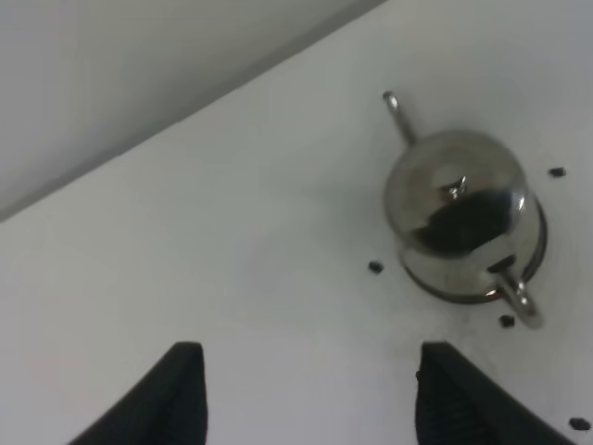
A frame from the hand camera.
Query: depth from camera for point column 57, row 381
Result: ~50.3 cm.
Query: I'd like the distance from the camera to point column 270, row 134.
Result: ~49.9 cm.
Query: Can you tell me which is farther away, point column 208, row 237 or point column 27, row 190?
Result: Point column 27, row 190.
